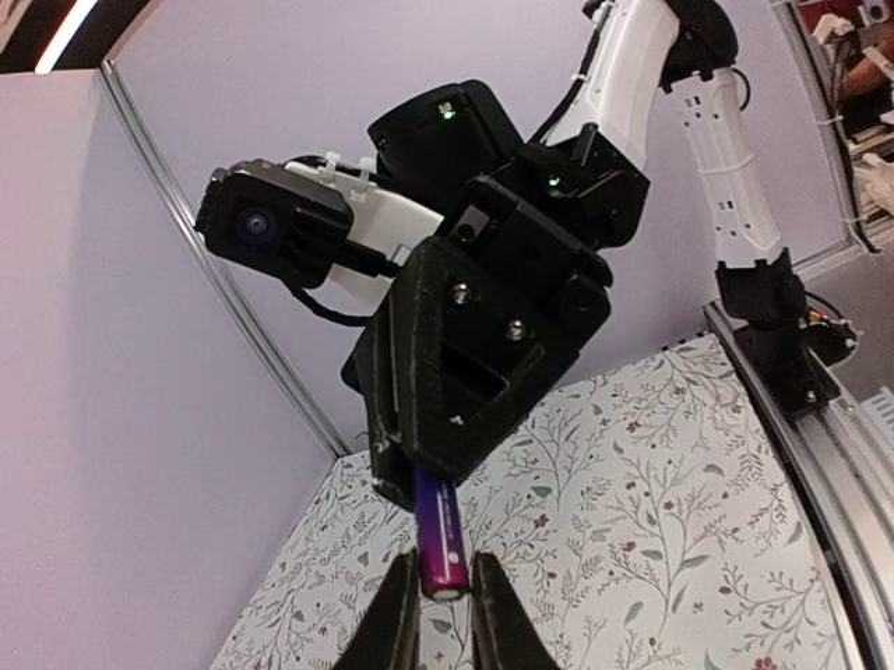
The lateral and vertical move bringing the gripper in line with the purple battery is 0.1 cm left and 1.0 cm up.
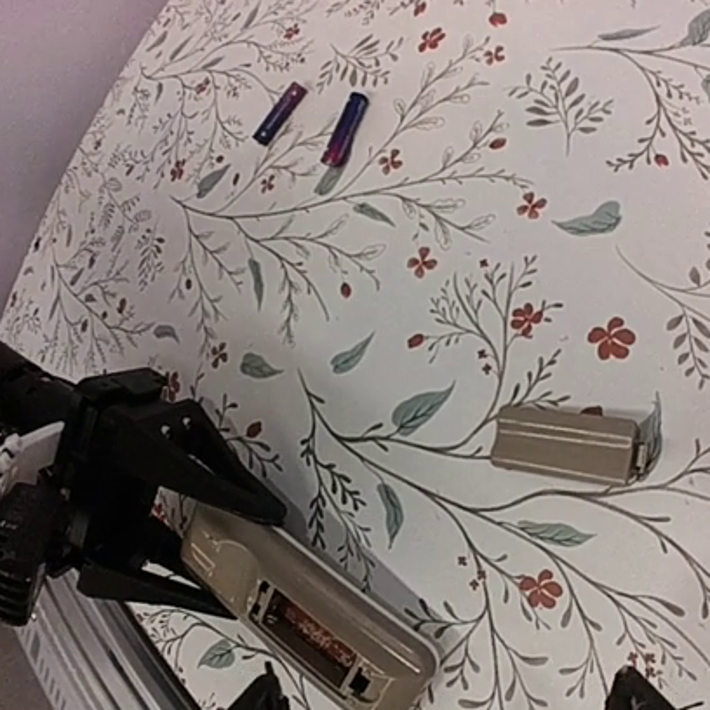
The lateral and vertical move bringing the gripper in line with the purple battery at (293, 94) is 8.6 cm left and 11.6 cm up.
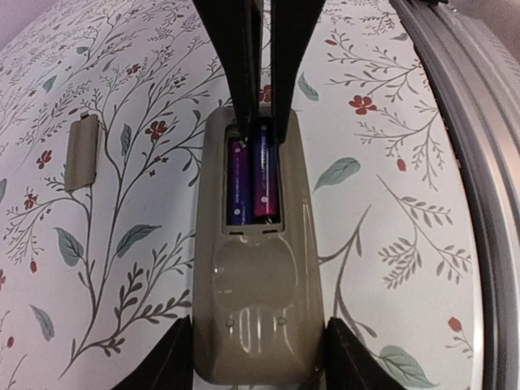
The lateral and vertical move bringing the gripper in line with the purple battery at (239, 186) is 0.8 cm left and 4.0 cm up.
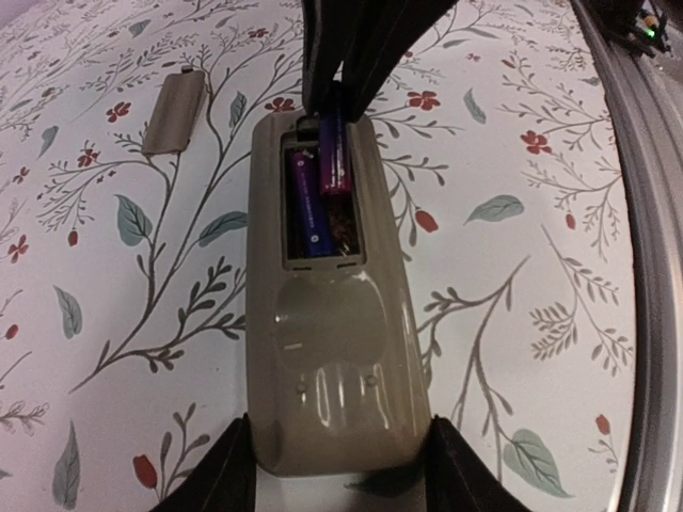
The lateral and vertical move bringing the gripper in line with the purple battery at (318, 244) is 0.6 cm left and 4.4 cm up.
